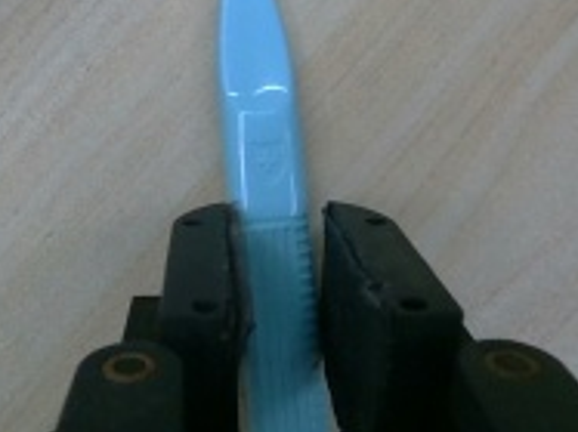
- What's the camera depth reading for the spot at pixel [366, 143]? I need it in millimetres.
- ~113 mm.
- What's the camera depth reading for the spot at pixel [44, 4]? I need it in millimetres.
- ~107 mm.
- What's the camera depth reading for the spot at pixel [539, 322]? I need it in millimetres.
- ~117 mm.
- What's the camera depth reading for the spot at pixel [208, 313]? I need it in millimetres.
- ~71 mm.
- What's the camera depth reading for the spot at pixel [205, 81]? I need it in millimetres.
- ~110 mm.
